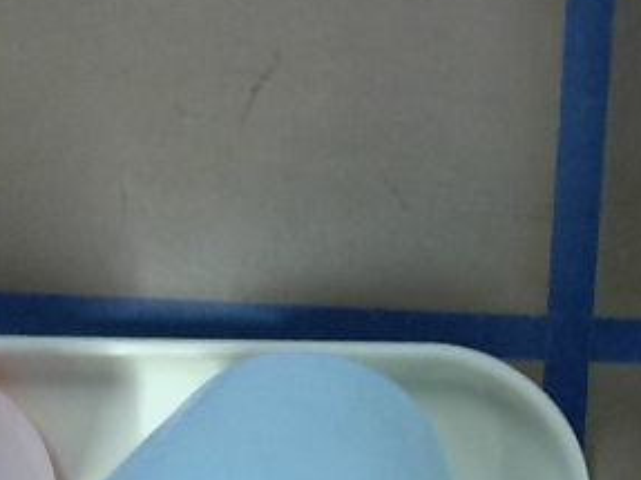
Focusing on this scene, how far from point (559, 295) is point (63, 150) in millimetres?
114

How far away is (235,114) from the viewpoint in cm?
23.1

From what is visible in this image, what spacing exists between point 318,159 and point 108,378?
6.9 centimetres

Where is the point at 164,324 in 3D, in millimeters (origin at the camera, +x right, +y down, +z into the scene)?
(-35, 19, 238)

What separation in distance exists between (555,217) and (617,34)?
40mm

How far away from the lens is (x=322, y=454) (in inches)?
6.09

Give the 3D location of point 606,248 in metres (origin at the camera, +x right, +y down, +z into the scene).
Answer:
(0.062, 0.002, 0.220)

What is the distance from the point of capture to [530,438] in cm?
22.2

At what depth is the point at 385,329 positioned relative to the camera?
0.230m

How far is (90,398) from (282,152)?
0.235 ft

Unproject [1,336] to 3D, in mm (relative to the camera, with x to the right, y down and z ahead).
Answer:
(-72, 22, 241)

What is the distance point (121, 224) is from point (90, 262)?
1.2 cm

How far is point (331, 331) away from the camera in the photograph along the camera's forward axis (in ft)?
0.762

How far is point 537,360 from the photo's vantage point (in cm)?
22.5

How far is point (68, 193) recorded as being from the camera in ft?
0.782

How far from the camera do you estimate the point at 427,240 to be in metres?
0.226

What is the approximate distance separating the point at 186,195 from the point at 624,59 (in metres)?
0.099

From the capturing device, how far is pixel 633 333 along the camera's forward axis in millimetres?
221
